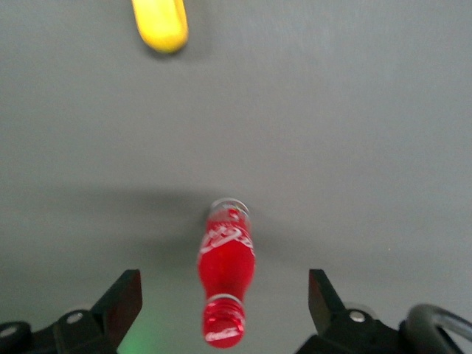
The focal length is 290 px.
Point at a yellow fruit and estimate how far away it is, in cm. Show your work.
Pixel: (161, 24)
Endpoints: (137, 26), (188, 26)
Apparent span = 188 - 137 = 51 px
True span ≈ 4.7 cm
Depth = focal length * true span / apparent span = 290 * 4.7 / 51 = 26.7 cm
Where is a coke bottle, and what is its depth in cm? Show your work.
Pixel: (227, 269)
Endpoints: (197, 272), (253, 275)
Apparent span = sqrt((253 - 197)^2 + (275 - 272)^2) = 56 px
True span ≈ 4.2 cm
Depth = focal length * true span / apparent span = 290 * 4.2 / 56 = 21.8 cm
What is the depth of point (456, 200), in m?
0.358
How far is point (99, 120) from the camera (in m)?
0.313
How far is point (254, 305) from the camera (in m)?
0.387
